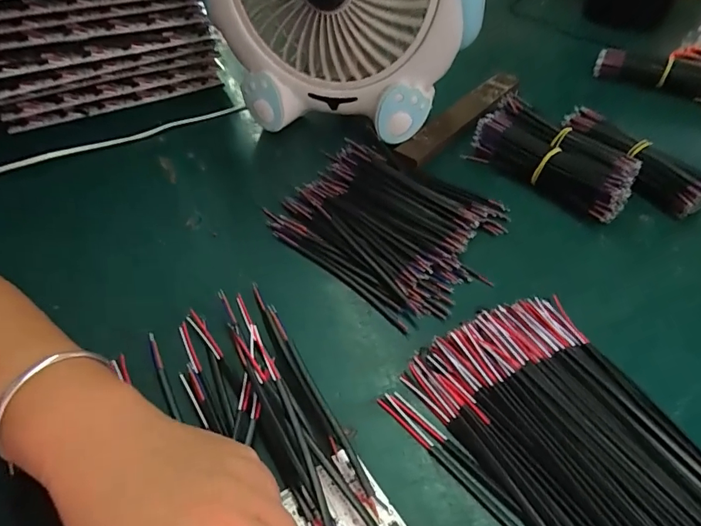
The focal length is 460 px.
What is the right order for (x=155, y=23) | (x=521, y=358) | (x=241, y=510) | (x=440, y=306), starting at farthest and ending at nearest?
1. (x=155, y=23)
2. (x=440, y=306)
3. (x=521, y=358)
4. (x=241, y=510)

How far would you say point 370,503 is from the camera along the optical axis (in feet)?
0.846

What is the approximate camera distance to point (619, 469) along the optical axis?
0.819 ft

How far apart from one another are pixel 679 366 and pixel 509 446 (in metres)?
0.138

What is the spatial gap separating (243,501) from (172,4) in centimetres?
51.6

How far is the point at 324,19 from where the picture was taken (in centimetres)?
40.2

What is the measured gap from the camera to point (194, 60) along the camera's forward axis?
1.825 feet

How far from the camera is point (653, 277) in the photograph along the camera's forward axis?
35.7 centimetres

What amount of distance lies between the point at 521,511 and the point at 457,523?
36mm

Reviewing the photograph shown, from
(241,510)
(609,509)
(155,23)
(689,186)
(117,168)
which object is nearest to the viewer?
(241,510)

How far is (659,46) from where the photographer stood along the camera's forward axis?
2.209ft

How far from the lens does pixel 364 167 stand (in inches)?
17.00

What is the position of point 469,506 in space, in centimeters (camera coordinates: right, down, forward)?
(6.7, 13.6, 25.7)

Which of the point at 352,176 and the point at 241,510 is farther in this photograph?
the point at 352,176

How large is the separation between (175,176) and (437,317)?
29.4 centimetres

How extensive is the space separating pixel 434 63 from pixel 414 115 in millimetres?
49

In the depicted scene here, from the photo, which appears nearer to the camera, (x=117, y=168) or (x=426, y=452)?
(x=426, y=452)

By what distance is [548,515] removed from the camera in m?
0.248

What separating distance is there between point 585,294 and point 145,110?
1.722 feet

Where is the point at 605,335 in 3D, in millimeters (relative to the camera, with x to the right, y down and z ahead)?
(184, 52, 332)

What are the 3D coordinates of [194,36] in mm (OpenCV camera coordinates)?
(-179, -260, 530)

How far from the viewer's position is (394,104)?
17.42 inches

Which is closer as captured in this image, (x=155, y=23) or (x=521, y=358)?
(x=521, y=358)
